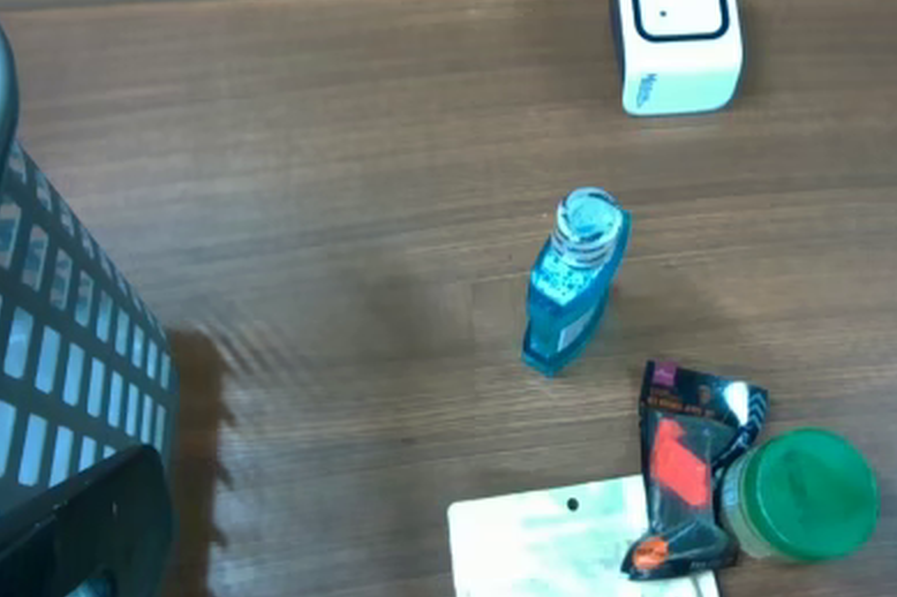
Question: What direction, left or right, puts the gripper in line with the packet at (704, 411)?
Answer: right

Question: How far ahead of your fingertips is the packet at (704, 411), counting only the way the gripper faces? Answer in m. Digits only.
Answer: 0.302

